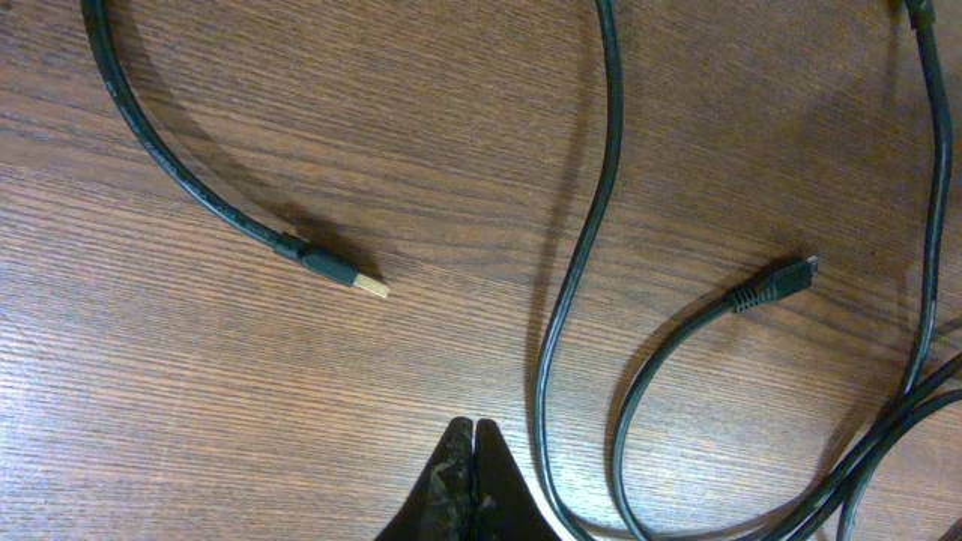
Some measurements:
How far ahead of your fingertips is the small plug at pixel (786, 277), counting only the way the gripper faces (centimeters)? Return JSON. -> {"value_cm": 12.3}
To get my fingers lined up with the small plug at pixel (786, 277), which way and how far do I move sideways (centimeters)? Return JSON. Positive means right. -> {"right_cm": 13.7}
